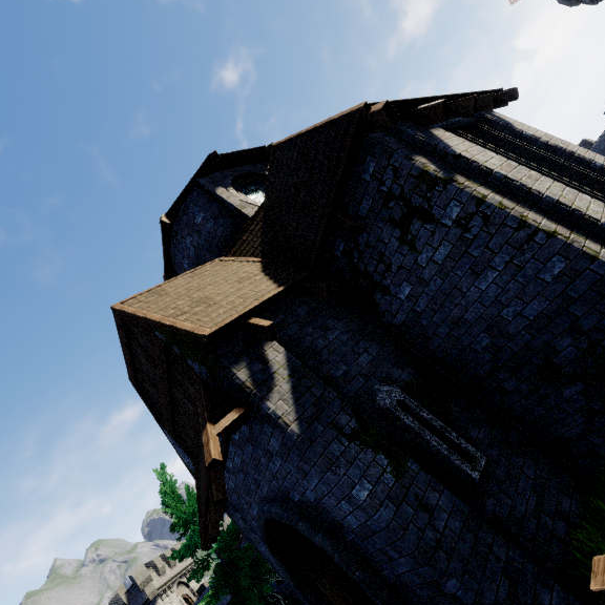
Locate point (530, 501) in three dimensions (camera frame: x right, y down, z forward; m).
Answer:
(3.33, 2.91, 4.89)

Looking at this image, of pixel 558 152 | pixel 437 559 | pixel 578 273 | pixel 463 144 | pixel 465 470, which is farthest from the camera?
pixel 558 152

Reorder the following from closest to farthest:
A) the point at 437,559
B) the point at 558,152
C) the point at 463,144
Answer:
the point at 437,559 → the point at 463,144 → the point at 558,152

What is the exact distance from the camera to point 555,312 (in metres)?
4.66

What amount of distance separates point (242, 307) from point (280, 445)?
2.31 metres

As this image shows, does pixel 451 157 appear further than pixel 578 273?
Yes

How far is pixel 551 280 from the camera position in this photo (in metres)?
4.52

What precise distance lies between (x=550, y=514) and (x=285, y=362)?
14.5ft

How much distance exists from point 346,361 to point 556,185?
4.22 meters

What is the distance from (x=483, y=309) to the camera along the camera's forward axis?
5.27m

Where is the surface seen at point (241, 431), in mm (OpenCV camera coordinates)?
(-1088, 2261, 5874)

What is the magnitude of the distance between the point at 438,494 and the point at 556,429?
8.14ft

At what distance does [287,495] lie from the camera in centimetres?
581

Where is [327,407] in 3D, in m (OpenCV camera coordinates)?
(0.36, 1.55, 4.98)

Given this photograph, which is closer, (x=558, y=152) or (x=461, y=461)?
(x=461, y=461)

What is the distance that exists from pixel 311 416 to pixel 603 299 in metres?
4.06

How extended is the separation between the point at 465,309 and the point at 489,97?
470cm

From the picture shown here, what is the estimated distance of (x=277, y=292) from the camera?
5919mm

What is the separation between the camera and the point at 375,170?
5.41 meters

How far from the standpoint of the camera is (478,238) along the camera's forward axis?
4.88 m

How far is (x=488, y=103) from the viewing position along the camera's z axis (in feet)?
22.9

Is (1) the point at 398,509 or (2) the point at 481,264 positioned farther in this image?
(2) the point at 481,264

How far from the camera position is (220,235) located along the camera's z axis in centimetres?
1017
